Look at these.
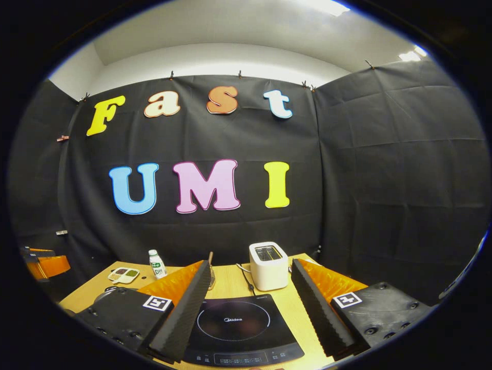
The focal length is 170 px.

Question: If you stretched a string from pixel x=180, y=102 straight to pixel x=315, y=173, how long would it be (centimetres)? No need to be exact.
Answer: 111 cm

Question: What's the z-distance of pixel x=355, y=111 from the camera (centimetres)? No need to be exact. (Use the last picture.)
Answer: 91 cm

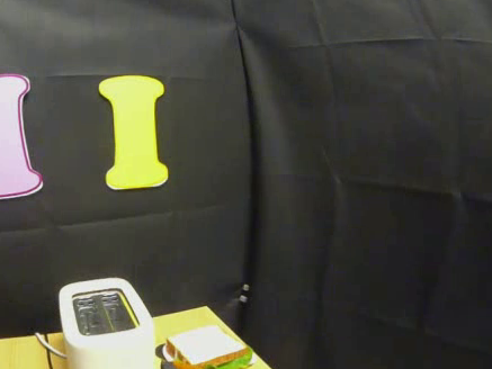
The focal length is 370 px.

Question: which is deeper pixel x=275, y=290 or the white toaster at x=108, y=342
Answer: pixel x=275, y=290

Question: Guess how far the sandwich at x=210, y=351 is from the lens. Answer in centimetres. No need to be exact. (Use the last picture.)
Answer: 54 cm

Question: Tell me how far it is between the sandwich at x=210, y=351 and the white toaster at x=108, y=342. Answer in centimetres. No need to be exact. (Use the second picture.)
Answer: 20 cm

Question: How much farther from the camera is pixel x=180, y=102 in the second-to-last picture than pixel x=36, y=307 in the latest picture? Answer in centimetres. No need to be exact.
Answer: 18 cm

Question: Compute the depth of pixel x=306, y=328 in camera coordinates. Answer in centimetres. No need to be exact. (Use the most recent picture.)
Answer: 100 cm

